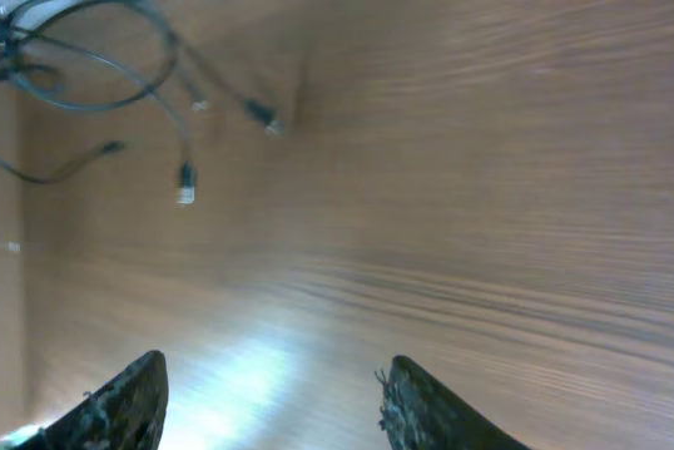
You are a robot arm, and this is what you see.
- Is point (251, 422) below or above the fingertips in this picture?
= Below.
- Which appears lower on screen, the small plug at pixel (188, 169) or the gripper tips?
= The gripper tips.
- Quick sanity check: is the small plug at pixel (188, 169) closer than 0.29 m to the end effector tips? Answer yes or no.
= No.
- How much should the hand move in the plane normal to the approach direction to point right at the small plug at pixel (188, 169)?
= Left 0.113 m, down 0.070 m.
